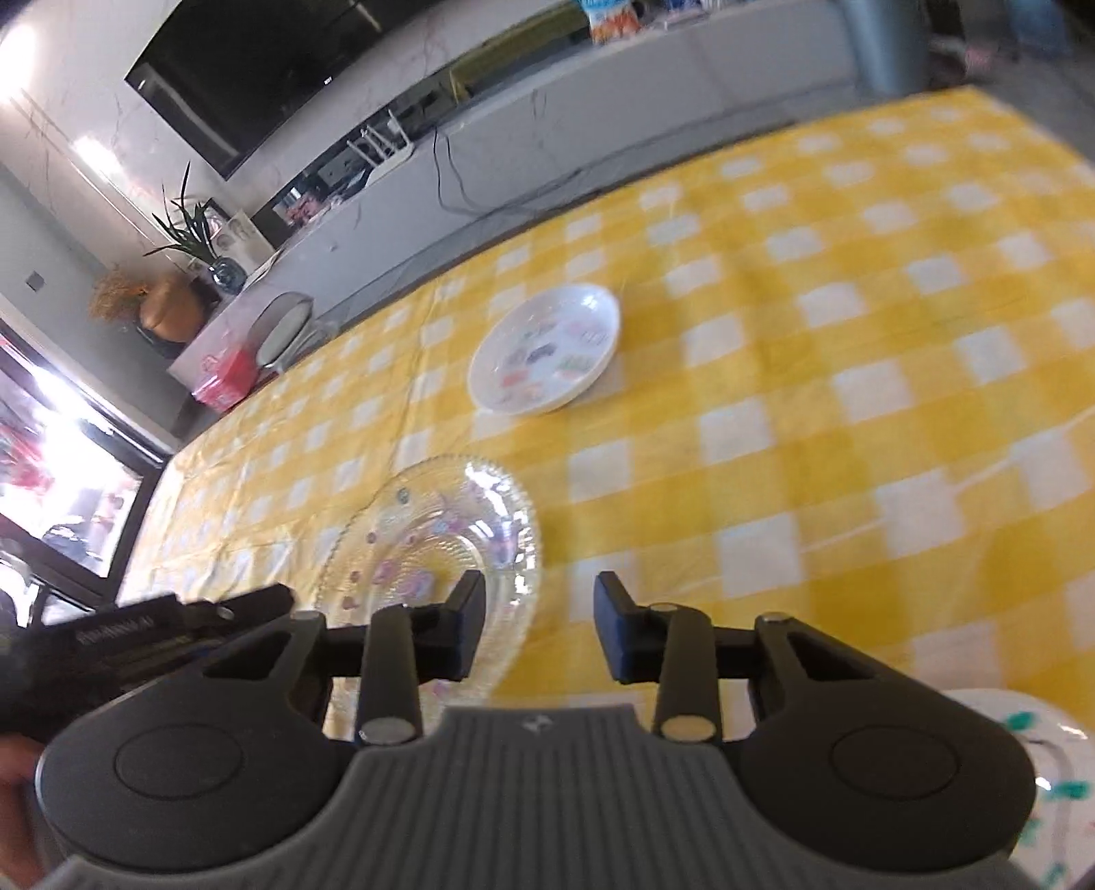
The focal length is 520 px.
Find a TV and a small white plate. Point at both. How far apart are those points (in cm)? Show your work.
TV: pixel (222, 109), depth ≈ 122.8 cm
Small white plate: pixel (545, 353), depth ≈ 28.8 cm
Gap in the image plane ≈ 162.7 cm
Depth gap = 122.8 - 28.8 = 94.0 cm
Distance = √(gap in the image plane² + depth gap²) = √(162.7² + 94.0²) = 187.9 cm
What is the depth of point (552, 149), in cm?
130.9
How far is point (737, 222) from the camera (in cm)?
27.1
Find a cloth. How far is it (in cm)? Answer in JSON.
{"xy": [838, 422], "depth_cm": 17.8}
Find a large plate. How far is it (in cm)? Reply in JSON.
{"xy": [454, 514], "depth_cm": 25.4}
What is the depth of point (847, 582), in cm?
14.7
